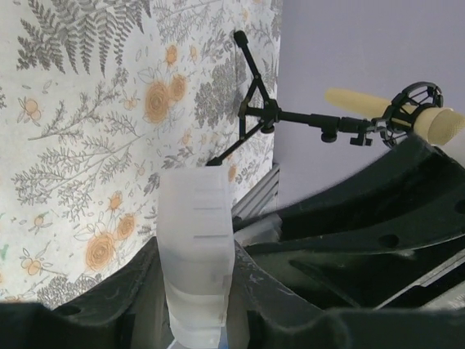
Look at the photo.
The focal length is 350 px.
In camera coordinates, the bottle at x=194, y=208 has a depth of 4.6 inches.
